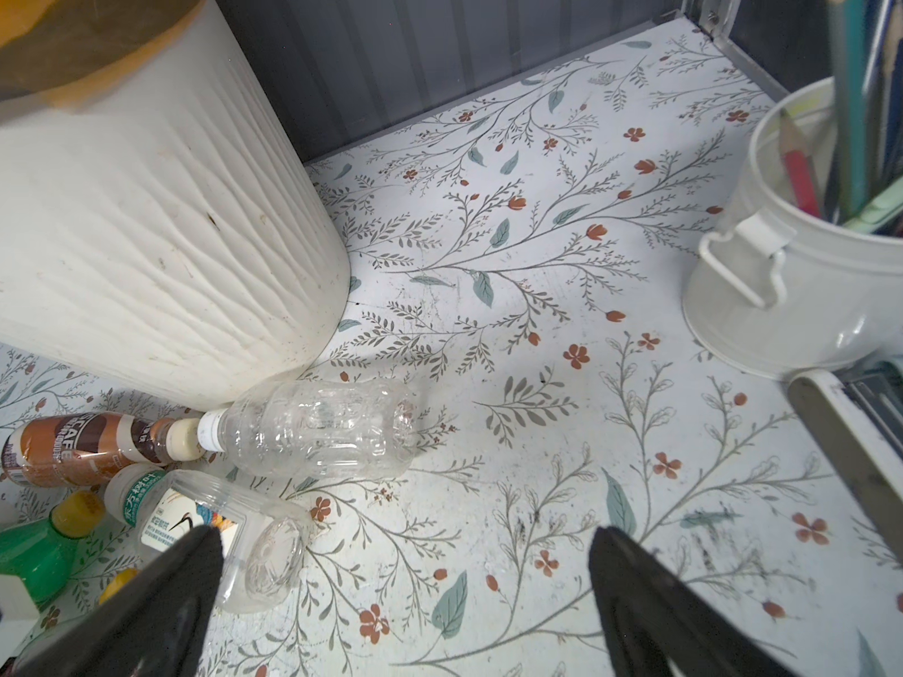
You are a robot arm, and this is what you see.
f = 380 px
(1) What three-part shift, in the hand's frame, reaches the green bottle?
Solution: 27.7 centimeters left, 18.0 centimeters down, 12.4 centimeters forward
